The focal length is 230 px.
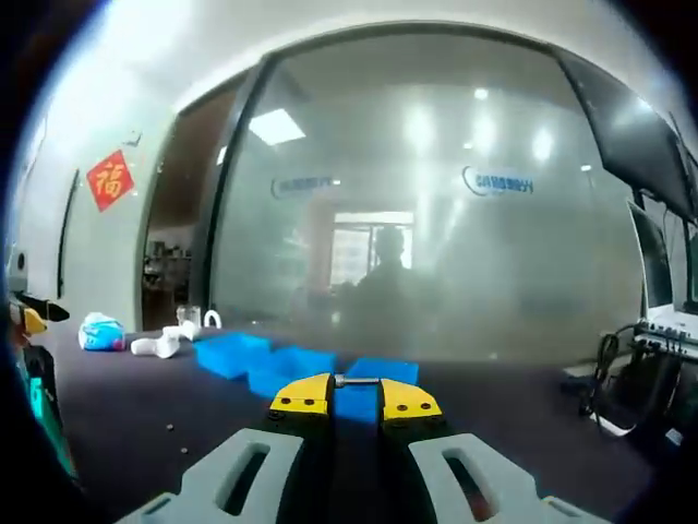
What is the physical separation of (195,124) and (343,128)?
48.68 inches

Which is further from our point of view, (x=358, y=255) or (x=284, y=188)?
(x=284, y=188)

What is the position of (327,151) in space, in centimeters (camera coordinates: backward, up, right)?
(-71.5, 40.5, -11.7)

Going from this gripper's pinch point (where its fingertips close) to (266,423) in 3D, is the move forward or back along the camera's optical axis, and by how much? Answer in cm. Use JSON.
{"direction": "back", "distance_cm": 6.7}

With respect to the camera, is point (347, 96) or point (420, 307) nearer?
point (420, 307)

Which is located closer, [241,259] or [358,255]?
[358,255]

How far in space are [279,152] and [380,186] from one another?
43.6 centimetres

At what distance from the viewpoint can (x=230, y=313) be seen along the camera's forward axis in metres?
0.783

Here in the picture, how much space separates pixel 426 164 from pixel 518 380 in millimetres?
638

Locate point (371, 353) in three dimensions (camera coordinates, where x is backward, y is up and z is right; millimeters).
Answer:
(-638, -242, 27)

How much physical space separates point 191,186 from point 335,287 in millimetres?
1063

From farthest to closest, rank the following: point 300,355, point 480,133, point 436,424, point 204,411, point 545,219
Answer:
point 480,133 → point 545,219 → point 300,355 → point 204,411 → point 436,424

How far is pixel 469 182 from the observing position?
1.951 feet

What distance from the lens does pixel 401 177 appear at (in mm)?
646

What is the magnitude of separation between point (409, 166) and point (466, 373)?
1.956 ft

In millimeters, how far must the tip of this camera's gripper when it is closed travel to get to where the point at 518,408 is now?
357

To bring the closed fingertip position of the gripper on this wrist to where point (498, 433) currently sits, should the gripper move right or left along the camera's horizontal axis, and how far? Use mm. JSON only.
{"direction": "right", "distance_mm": 185}

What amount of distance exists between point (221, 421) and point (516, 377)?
0.596 metres

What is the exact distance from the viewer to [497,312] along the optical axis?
0.555 meters

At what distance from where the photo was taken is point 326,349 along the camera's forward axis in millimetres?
674

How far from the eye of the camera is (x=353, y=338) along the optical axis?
654mm

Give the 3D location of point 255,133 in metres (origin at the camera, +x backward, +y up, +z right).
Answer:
(-0.819, 0.601, -0.471)

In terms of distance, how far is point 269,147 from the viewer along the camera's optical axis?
0.785 metres

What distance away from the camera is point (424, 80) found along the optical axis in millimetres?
637

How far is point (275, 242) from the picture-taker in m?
0.742

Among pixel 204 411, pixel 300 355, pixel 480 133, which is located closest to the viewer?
pixel 204 411

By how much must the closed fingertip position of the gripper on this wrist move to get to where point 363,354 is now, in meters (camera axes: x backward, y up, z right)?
(-0.516, -0.192, -0.006)
